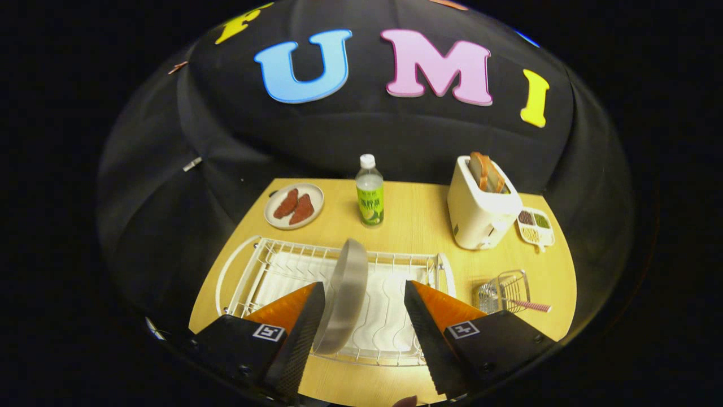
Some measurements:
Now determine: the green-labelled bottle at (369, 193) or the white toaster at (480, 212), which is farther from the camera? the green-labelled bottle
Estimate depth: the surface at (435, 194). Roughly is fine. 53 centimeters
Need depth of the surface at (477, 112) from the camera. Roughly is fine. 42 centimeters
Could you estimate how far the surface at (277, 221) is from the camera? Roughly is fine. 49 centimeters
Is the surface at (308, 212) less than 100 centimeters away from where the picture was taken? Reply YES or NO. YES
